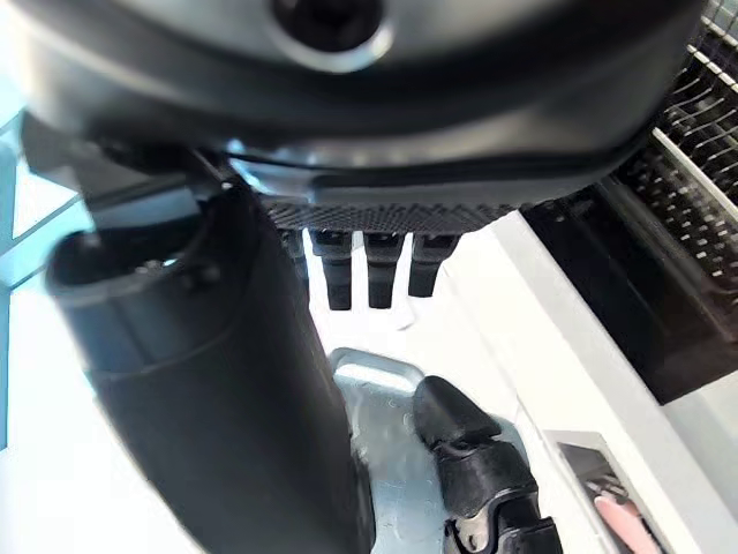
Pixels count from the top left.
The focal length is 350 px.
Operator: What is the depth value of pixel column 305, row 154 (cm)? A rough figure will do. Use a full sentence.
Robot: Pixel column 305, row 154 sits 5cm from the camera.
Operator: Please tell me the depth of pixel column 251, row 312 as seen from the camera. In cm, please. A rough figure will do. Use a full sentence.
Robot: The distance from the camera to pixel column 251, row 312 is 5cm.
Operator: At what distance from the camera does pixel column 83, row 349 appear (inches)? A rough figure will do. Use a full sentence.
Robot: The camera is separated from pixel column 83, row 349 by 2in.
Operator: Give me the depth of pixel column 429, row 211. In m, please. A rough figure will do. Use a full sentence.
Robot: From the viewpoint of this photo, pixel column 429, row 211 is 0.07m away.
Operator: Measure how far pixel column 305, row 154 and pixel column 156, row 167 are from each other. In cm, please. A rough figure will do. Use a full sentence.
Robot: The actual distance between pixel column 305, row 154 and pixel column 156, row 167 is close to 2cm.
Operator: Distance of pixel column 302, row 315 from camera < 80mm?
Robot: Yes
